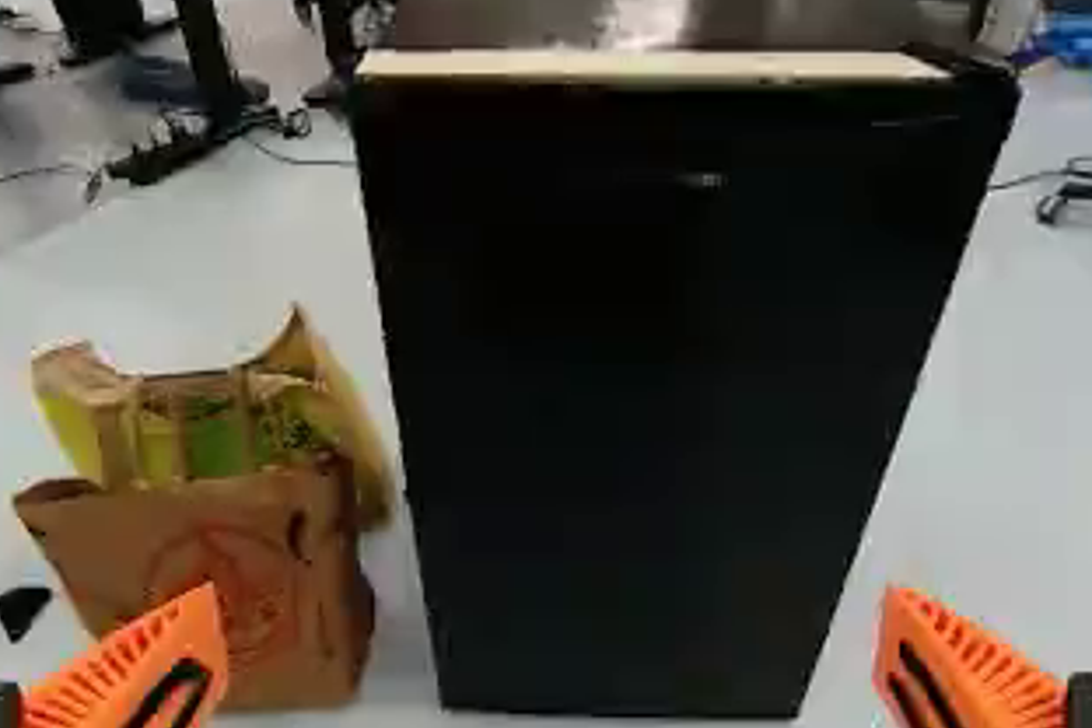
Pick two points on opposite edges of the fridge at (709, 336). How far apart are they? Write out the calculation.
Physical size ≈ 44.6 cm
Opposite edges: (382, 329), (932, 341)
Size in pixels = √((932 - 382)² + (341 - 329)²) = 550 px
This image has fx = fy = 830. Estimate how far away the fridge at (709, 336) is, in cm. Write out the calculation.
Distance from the camera = focal length × physical size / size in pixels = 830 × 44.6 / 550 = 67.3 cm
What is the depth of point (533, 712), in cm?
104.7
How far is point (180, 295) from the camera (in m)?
1.817
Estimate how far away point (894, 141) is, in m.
0.568
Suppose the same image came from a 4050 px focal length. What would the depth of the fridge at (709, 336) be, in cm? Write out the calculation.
Distance from the camera = focal length × physical size / size in pixels = 4050 × 44.6 / 550 = 328.4 cm
